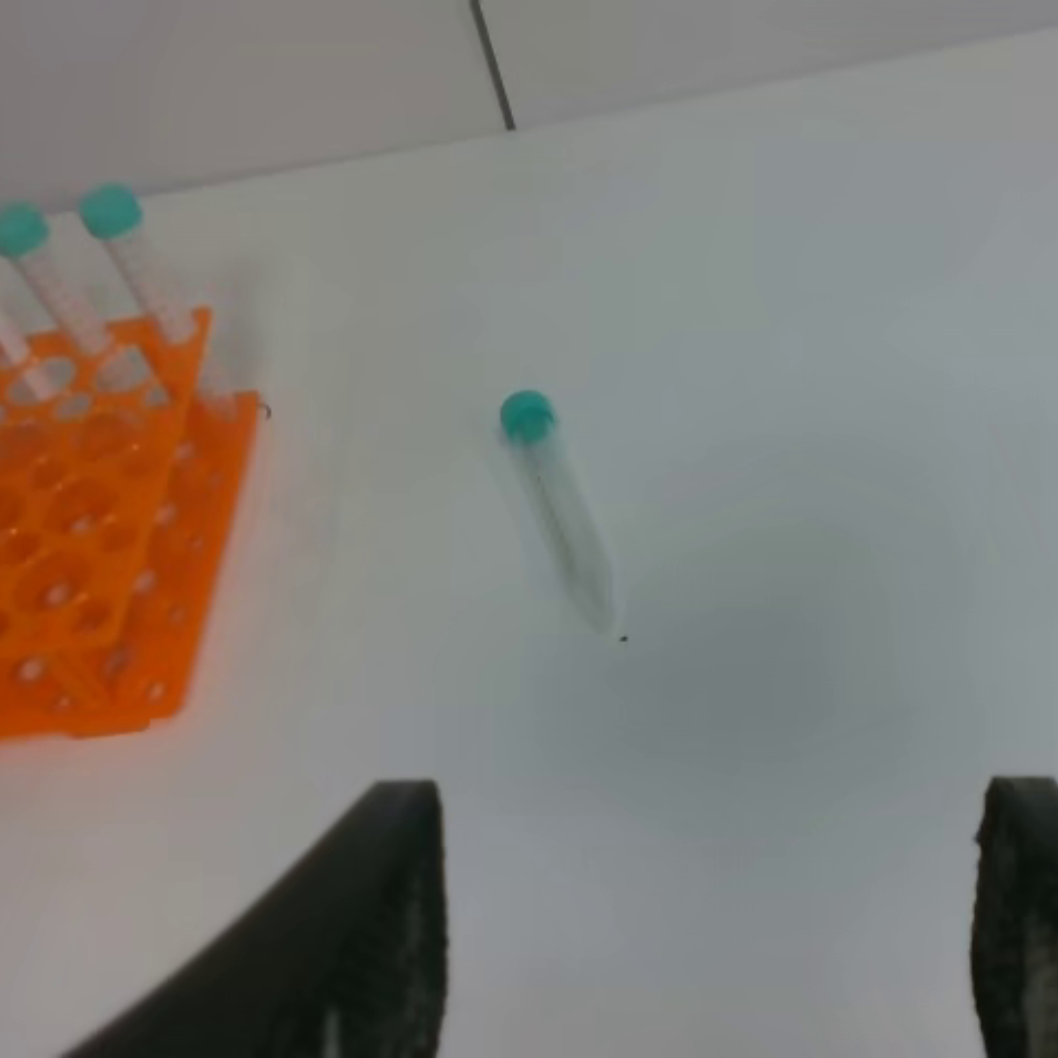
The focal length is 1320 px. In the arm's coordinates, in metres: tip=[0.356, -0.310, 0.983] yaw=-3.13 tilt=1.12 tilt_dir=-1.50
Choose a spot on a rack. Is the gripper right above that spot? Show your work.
Rack: pixel (67, 574)
Where the gripper would land: below the picture
Gap right in the picture ≈ -0.241 m
Gap up in the picture ≈ 0.247 m
Picture right, in the arm's axes = (cos(yaw), sin(yaw)) = (cos(-3.13), sin(-3.13)) = (-1.000, -0.012)
Picture up, in the arm's axes = (-sin(yaw), cos(yaw)) = (0.012, -1.000)
Move = gap right × picture right + gap up × picture up = -0.241 × (-1.000, -0.012) + 0.247 × (0.012, -1.000) = (0.244, -0.244) m
Target = tip + move = (0.356, -0.310) + (0.244, -0.244) = (0.600, -0.554) m
Length of the move = √(0.244² + (-0.244)²) = 0.345 m
Lined up (within 0.02 m)? 0.345 ≥ 0.02, so no
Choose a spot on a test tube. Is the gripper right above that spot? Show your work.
Test tube: pixel (558, 508)
Where the gripper would land: below the picture
Gap right in the picture ≈ -0.075 m
Gap up in the picture ≈ 0.290 m
Picture right, in the arm's axes = (cos(yaw), sin(yaw)) = (cos(-3.13), sin(-3.13)) = (-1.000, -0.012)
Picture up, in the arm's axes = (-sin(yaw), cos(yaw)) = (0.012, -1.000)
Move = gap right × picture right + gap up × picture up = -0.075 × (-1.000, -0.012) + 0.290 × (0.012, -1.000) = (0.078, -0.289) m
Target = tip + move = (0.356, -0.310) + (0.078, -0.289) = (0.434, -0.599) m
Length of the move = √(0.078² + (-0.289)²) = 0.299 m
Lined up (within 0.02 m)? 0.299 ≥ 0.02, so no
